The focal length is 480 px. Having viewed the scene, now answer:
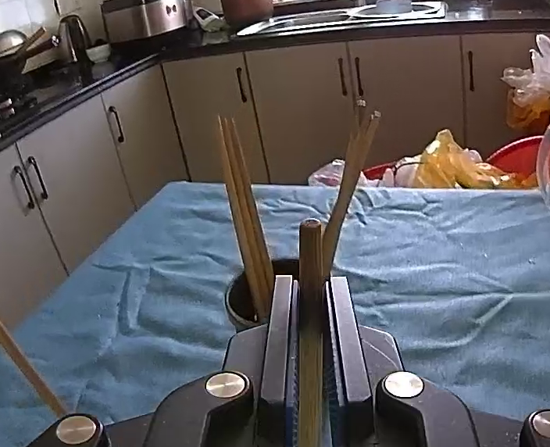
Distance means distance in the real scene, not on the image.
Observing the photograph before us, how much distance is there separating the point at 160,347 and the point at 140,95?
4.434ft

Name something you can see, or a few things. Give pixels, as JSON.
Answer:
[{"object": "single dark-tipped chopstick", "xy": [309, 408]}]

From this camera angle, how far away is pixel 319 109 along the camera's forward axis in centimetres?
160.9

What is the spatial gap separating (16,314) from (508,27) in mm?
1644

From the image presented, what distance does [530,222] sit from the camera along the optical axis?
520mm

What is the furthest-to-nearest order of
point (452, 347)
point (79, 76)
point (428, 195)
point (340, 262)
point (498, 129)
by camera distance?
1. point (79, 76)
2. point (498, 129)
3. point (428, 195)
4. point (340, 262)
5. point (452, 347)

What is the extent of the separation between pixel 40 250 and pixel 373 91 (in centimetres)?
114.5

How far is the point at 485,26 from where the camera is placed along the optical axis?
4.131 feet

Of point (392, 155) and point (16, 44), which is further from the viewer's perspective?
point (392, 155)

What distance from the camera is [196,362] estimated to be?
436 millimetres

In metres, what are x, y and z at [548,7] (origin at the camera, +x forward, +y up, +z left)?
(1.283, 0.696, -0.909)

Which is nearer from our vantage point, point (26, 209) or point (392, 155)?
point (26, 209)

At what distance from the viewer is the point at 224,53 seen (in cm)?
161.3

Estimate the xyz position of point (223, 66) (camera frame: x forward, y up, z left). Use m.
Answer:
(1.642, 0.554, 0.187)

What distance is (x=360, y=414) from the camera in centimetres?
7.5

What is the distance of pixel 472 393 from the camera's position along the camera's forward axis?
13.66 inches

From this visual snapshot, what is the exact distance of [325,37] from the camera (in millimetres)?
1461

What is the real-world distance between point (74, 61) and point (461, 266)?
1831mm
